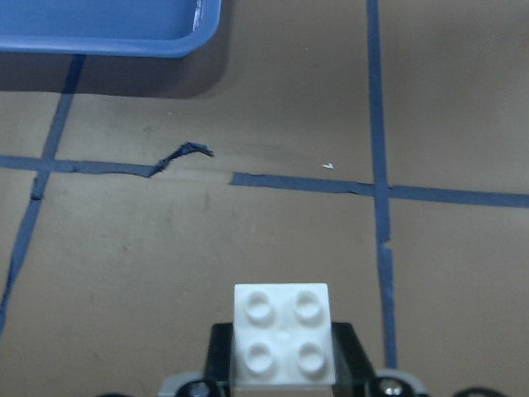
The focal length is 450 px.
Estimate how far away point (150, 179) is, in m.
0.321
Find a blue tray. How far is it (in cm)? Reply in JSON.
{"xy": [136, 5], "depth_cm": 39.3}
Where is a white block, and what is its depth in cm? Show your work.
Pixel: (282, 320)
Endpoints: (284, 284), (284, 385)
Size in the image = 385 - 284 = 101 px
Actual size ~ 3.2 cm
Depth = focal length * actual size / size in the image = 450 * 3.2 / 101 = 14.3 cm
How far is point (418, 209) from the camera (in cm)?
30.9
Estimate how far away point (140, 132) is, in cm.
33.7
